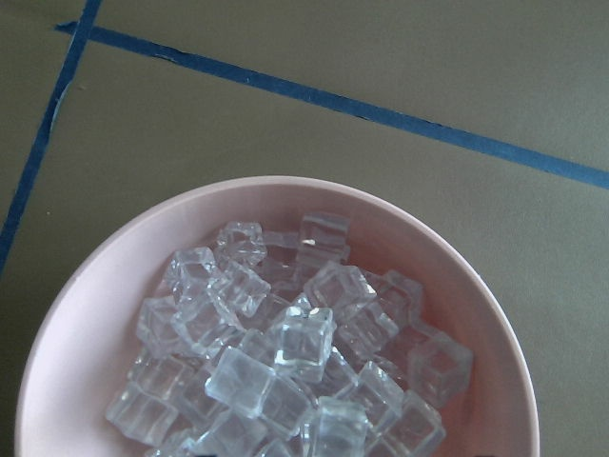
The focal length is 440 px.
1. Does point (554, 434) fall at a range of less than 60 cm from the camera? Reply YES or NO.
YES.
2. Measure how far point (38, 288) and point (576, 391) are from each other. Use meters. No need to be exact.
0.34 m.
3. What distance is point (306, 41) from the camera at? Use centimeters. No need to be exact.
28 cm.
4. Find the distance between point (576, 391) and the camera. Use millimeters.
262 mm.
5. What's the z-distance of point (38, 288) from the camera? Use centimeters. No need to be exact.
28 cm.
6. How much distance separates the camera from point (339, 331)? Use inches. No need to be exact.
8 in.
